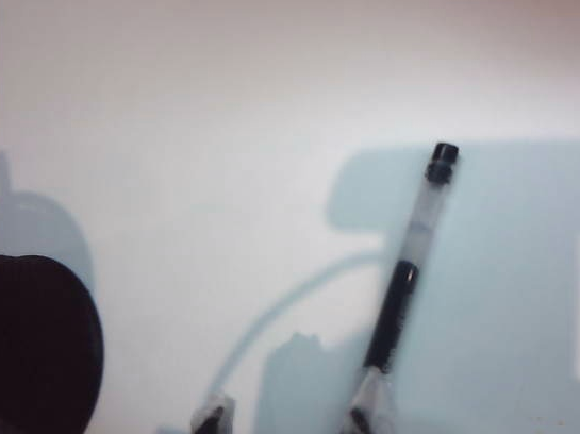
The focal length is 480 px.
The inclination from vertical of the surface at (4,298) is 2 degrees.
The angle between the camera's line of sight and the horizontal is 62 degrees.
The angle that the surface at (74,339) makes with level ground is 41 degrees.
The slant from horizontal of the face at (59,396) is 61 degrees.
